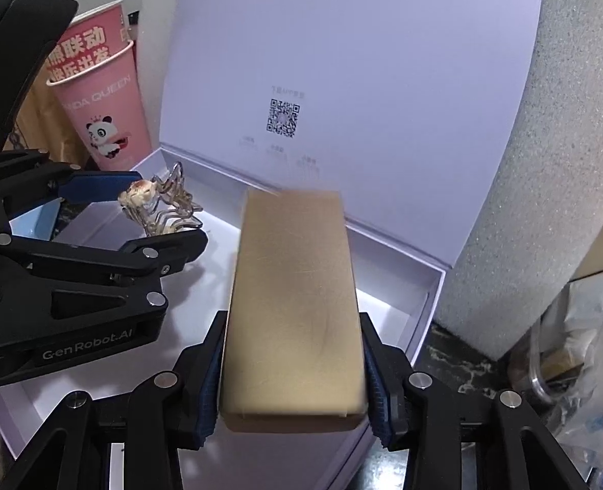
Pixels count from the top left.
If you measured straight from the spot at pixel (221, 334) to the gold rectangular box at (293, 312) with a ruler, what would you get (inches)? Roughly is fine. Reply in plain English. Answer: Roughly 1 inch in a straight line.
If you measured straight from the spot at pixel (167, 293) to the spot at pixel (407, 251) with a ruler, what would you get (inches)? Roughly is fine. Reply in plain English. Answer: Roughly 6 inches in a straight line.
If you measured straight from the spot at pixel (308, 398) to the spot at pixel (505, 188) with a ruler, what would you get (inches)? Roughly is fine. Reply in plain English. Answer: Roughly 5 inches in a straight line.
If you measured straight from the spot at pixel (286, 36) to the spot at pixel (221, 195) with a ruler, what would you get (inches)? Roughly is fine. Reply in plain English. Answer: Roughly 5 inches in a straight line.
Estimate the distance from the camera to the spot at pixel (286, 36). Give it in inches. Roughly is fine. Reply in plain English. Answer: Somewhere near 5 inches.
